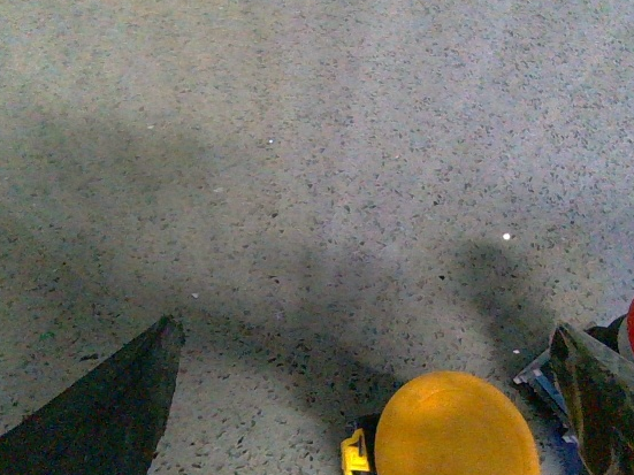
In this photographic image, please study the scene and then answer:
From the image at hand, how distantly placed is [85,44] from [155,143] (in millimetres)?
95

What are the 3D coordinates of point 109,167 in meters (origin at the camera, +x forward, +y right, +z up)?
(0.230, -0.104, 0.035)

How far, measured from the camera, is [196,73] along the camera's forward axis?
0.872ft

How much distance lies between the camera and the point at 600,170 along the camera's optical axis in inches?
9.37

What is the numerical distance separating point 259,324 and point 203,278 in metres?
0.033

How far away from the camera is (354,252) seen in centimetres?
20.9

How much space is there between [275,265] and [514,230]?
11.4cm

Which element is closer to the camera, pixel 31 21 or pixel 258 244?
pixel 258 244

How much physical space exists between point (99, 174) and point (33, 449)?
0.187 meters

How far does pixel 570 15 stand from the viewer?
310 millimetres

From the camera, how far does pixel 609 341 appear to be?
0.135 meters

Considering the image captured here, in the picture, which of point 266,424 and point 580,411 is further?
point 266,424

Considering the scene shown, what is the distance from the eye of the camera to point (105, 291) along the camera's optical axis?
0.198 m

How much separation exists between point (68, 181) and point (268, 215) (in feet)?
0.331

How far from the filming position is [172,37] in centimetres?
28.2

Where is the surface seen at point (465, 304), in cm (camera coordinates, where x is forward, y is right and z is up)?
(19.9, 6.5, -2.9)

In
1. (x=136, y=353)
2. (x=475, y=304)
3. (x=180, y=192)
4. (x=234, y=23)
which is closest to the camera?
(x=136, y=353)

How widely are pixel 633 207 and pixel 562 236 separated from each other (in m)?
0.045

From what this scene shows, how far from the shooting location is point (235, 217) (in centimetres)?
21.7

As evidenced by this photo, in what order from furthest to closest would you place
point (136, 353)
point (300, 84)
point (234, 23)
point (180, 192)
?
point (234, 23), point (300, 84), point (180, 192), point (136, 353)

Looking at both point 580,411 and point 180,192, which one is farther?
point 180,192

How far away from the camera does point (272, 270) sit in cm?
20.4

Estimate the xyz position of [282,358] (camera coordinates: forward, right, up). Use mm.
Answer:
(186, -14, -49)
